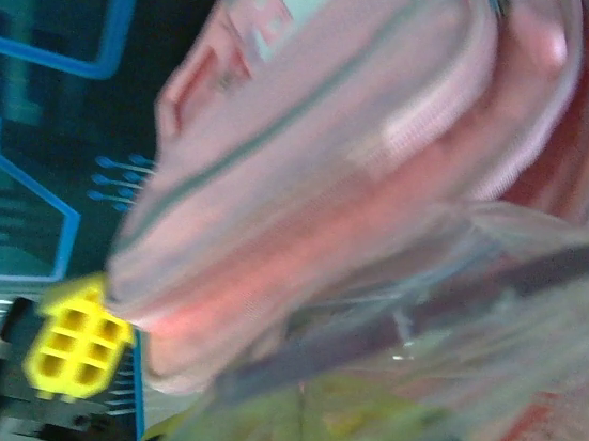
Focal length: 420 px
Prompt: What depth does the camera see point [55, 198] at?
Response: Approximately 59.9 centimetres.

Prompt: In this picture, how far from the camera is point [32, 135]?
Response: Approximately 50.4 centimetres.

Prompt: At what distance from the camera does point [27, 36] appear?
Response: Roughly 41.3 centimetres.

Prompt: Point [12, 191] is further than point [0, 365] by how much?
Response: by 34.7 centimetres

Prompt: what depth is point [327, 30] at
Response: Approximately 22.6 centimetres.

